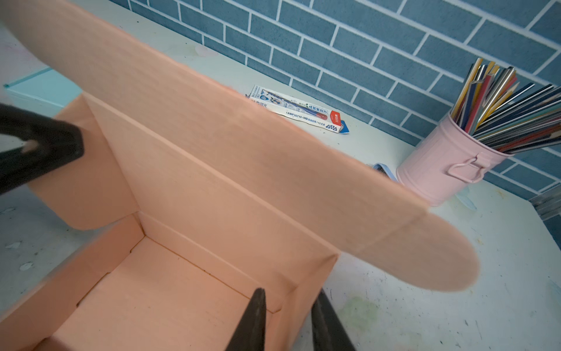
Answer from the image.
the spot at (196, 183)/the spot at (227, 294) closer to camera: the spot at (196, 183)
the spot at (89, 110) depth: 10 centimeters
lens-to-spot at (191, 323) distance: 16 centimeters
